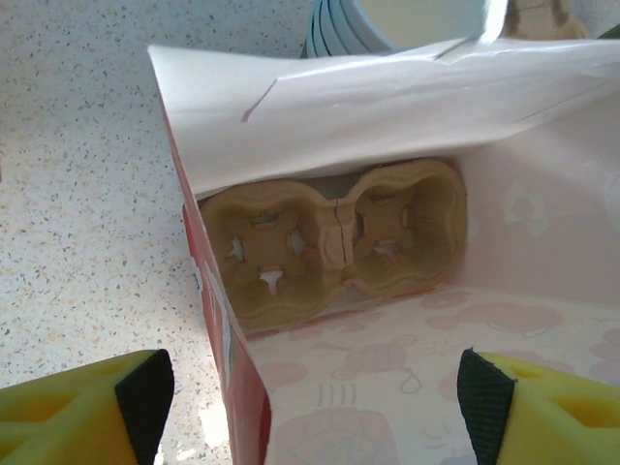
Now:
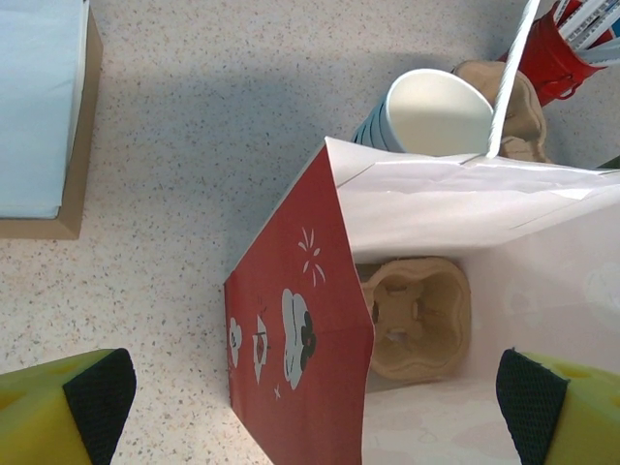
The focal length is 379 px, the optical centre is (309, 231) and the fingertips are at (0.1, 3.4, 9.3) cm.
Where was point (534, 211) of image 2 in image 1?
[550, 98]
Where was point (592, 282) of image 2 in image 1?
[615, 185]
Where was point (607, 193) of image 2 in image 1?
out of view
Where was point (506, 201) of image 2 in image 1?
[510, 92]
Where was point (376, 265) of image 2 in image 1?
[355, 175]
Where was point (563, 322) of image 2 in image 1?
[573, 231]
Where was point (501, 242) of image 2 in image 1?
[505, 136]
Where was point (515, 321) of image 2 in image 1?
[517, 229]
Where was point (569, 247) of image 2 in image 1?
[590, 141]
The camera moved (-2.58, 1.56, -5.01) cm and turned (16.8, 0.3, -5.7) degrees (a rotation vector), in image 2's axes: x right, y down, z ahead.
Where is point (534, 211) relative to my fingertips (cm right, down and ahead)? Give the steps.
Match in image 1: (550, 98)
Lens distortion: small
Without the rotation = (550, 98) rotated by (-16.8, -0.3, 5.7) degrees = (542, 237)
Disparity in y = 237 - 211 = 26 px
Pixels from centre = 237 - 231 = 6 px
Depth = (focal length * move down - pixels from centre * move ahead) / disparity = (379 * 1.56 - 6 * (-5.01)) / 26 = (591.24 - (-30.06)) / 26 = 621.3 / 26 = 23.9 cm
Right of the camera = (x - centre x) * depth / focal length = (534 - 309) * 23.9 / 379 = 14.2 cm
Down from the camera = (y - centre y) * depth / focal length = (211 - 231) * 23.9 / 379 = -1.3 cm
From the fingertips = (right, down, depth) - fingertips = (14.2, -1.3, 23.9) - (0.1, 3.4, 9.3) = (14.1, -4.7, 14.6) cm
Would closing now pinch that exact spot? no
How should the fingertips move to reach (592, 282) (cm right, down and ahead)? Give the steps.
Match in image 1: (615, 185)
Lens distortion: small
Without the rotation = (615, 185) rotated by (-16.8, -0.3, 5.7) degrees = (615, 328)
Disparity in y = 328 - 282 = 46 px
Pixels from centre = 328 - 231 = 97 px
Depth = (focal length * move down - pixels from centre * move ahead) / disparity = (379 * 1.56 - 97 * (-5.01)) / 46 = (591.24 - (-485.97)) / 46 = 1077.21 / 46 = 23.4 cm
Right of the camera: about 17.7 cm
Down from the camera: about 3.2 cm
From the fingertips = (right, down, depth) - fingertips = (17.7, 3.2, 23.4) - (0.1, 3.4, 9.3) = (17.6, -0.2, 14.1) cm
Would closing now pinch that exact spot? no
